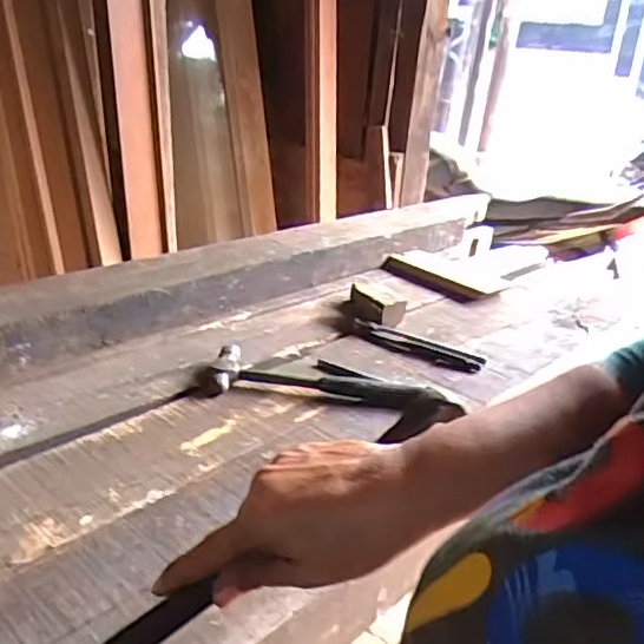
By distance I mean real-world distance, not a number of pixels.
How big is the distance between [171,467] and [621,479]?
23.32 inches

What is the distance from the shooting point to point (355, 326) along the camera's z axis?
110.2 cm

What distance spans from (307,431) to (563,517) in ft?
1.991

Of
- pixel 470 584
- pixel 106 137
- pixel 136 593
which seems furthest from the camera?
pixel 106 137

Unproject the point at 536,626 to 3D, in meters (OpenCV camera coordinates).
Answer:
(0.069, 0.098, 0.214)

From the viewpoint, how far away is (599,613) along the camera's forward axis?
20.0 centimetres

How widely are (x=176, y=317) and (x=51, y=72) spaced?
0.429 m

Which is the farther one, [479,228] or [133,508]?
[479,228]

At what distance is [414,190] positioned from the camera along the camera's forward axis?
1.832 meters

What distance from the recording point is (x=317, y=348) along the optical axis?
40.21 inches

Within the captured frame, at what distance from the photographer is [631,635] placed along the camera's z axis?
0.191 meters

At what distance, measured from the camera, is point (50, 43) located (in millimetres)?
1008

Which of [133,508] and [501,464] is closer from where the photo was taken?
[501,464]

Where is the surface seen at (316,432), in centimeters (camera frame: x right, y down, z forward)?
(-0.7, 13.7, 82.5)

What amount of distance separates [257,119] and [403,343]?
31.82 inches

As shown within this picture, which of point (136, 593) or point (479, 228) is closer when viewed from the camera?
point (136, 593)

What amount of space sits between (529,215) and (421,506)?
7.041 ft

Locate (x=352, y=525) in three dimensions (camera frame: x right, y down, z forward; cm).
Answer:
(1.6, 10.5, 34.4)

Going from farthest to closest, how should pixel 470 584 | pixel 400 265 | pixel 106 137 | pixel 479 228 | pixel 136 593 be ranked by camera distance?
pixel 479 228, pixel 400 265, pixel 106 137, pixel 136 593, pixel 470 584

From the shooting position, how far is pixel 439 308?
120.8cm

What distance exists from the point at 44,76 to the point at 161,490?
70.3 centimetres

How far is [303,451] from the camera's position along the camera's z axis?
385 millimetres

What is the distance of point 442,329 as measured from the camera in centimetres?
113.4
